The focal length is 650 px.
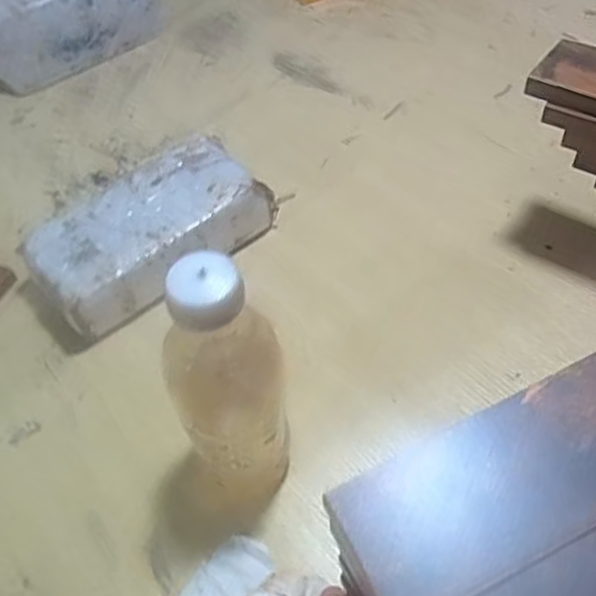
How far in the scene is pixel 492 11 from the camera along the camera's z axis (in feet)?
2.79

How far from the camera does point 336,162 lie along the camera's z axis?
690 mm

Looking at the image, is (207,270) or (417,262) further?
(417,262)

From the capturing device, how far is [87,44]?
81.0cm

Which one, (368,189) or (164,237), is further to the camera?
(368,189)

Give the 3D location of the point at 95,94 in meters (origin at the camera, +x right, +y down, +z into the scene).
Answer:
(-0.255, -0.257, 0.821)

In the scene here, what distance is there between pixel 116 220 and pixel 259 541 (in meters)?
0.29

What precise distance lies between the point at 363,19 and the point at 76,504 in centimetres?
69.3

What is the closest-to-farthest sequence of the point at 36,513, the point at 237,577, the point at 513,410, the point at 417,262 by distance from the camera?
the point at 513,410 → the point at 237,577 → the point at 36,513 → the point at 417,262

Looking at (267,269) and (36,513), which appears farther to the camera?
(267,269)

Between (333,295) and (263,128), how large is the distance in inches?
9.84

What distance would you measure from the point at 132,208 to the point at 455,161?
1.084 feet

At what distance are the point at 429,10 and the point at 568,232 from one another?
424 millimetres

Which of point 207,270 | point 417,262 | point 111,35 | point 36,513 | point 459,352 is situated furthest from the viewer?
point 111,35

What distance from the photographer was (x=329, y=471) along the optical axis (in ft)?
1.56

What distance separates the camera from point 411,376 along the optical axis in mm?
522

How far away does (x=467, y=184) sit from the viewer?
649mm

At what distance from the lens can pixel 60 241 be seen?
0.56 metres

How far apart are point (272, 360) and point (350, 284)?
204mm

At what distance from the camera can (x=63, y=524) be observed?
471mm

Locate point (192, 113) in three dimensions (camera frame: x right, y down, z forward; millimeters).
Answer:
(-123, -217, 763)

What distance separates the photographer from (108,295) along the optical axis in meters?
0.54

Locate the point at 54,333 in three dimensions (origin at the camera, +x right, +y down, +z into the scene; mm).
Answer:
(-214, 32, 572)
